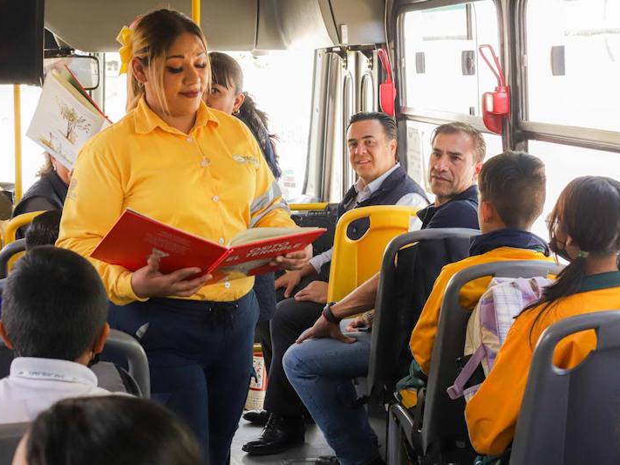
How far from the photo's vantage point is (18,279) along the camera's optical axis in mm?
1703

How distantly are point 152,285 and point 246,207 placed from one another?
1.29ft

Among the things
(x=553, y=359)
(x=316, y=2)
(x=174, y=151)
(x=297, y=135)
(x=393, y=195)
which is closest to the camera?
(x=553, y=359)

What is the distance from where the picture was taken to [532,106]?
152 inches

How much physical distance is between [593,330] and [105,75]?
5.30 meters

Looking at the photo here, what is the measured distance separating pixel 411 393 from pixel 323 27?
9.86ft

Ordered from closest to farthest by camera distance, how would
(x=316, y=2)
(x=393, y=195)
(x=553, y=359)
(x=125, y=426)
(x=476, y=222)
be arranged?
1. (x=125, y=426)
2. (x=553, y=359)
3. (x=476, y=222)
4. (x=393, y=195)
5. (x=316, y=2)

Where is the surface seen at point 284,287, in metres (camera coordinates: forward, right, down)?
(4.71, -0.13, 0.28)

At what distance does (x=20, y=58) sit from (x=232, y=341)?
2677mm

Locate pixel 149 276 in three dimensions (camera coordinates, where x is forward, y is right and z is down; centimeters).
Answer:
(214, -37, 10)

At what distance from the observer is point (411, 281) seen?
10.4 ft

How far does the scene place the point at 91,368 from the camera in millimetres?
1811

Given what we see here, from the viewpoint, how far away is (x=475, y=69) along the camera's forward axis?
4437 millimetres

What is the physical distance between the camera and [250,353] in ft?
8.22

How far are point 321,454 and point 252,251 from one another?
2155 millimetres

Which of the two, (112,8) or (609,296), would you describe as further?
(112,8)

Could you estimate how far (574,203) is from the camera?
6.96 feet

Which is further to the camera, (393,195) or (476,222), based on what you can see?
(393,195)

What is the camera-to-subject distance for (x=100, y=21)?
6078 millimetres

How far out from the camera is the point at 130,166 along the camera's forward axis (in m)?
2.27

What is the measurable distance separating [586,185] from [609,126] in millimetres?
1148

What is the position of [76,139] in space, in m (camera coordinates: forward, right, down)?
(3.95, -1.00, -0.40)
